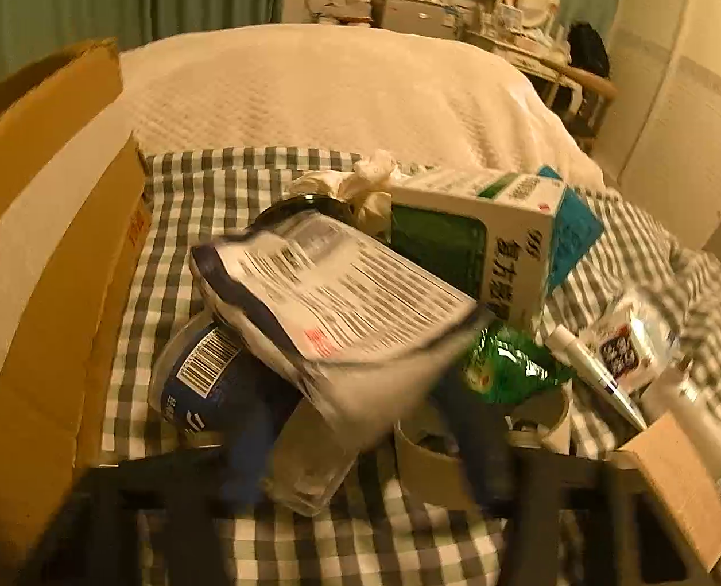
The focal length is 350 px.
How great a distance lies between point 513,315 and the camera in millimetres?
145

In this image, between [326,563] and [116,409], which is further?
[116,409]

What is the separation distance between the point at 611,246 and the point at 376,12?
1812mm

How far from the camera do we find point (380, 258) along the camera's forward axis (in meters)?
0.13

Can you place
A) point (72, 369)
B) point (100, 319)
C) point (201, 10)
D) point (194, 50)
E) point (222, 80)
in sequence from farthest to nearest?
point (201, 10) → point (194, 50) → point (222, 80) → point (100, 319) → point (72, 369)

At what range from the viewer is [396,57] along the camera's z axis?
413 millimetres

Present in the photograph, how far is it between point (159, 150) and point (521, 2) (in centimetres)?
239.8

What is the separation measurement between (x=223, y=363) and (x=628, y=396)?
26.3 centimetres

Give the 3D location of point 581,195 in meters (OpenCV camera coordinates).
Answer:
(0.236, -0.103, 0.315)

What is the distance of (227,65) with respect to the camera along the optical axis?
32.9cm

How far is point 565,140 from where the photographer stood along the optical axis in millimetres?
424

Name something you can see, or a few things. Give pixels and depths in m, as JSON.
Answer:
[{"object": "barcode can", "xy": [202, 371], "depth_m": 0.122}, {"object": "green sachet", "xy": [512, 365], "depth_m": 0.134}]

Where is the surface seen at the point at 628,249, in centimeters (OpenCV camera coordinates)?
(28.9, -4.4, 29.9)

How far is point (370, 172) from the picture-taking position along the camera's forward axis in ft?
0.76

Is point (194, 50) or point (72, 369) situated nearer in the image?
point (72, 369)

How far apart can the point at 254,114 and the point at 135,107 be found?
14.5 cm

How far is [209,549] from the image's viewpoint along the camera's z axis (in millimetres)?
45

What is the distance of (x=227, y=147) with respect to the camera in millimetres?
272
